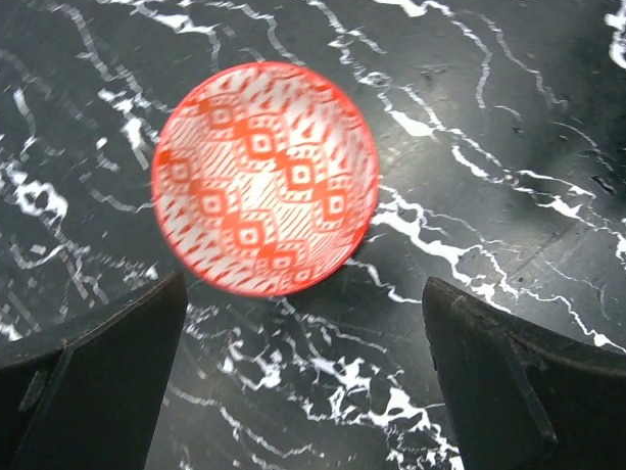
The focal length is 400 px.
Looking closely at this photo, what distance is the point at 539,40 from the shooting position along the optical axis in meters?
0.233

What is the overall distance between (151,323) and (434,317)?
3.57 inches

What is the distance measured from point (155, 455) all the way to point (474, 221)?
26.3 cm

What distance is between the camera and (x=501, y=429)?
0.289 feet

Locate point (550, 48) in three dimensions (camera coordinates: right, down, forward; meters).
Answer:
(0.139, -0.109, 0.232)

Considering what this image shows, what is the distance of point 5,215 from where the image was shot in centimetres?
28.6

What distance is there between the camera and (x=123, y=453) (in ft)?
0.328

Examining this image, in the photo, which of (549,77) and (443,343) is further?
(549,77)

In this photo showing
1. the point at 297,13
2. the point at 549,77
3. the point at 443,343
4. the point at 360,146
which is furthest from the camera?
the point at 297,13

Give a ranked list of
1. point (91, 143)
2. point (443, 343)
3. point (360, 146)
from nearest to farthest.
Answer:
1. point (443, 343)
2. point (360, 146)
3. point (91, 143)

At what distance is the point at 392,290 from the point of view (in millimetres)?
248

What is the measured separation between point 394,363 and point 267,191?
5.22 inches

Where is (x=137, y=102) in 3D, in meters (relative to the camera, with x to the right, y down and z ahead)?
(-0.120, -0.090, 0.270)

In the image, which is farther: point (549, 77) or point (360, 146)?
point (549, 77)

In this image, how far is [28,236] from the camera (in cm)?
28.4

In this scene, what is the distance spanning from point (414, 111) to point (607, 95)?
108 mm

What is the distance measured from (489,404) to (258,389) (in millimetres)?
194

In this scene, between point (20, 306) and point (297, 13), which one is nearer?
point (297, 13)

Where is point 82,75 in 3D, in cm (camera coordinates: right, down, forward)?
(-16.2, -11.2, 27.5)

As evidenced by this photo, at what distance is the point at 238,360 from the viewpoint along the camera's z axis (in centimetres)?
26.3

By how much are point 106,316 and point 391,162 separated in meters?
0.189

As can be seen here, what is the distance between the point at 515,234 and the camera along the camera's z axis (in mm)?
237

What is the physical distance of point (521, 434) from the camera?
0.080 metres
